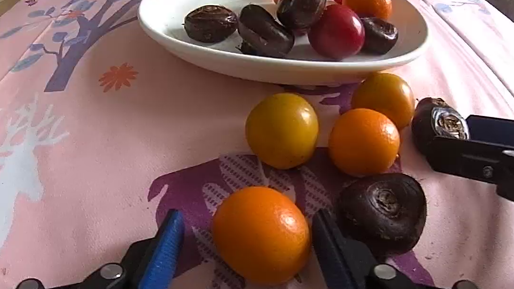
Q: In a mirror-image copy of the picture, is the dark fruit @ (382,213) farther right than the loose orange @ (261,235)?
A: No
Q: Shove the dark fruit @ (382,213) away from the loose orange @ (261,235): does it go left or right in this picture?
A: Right
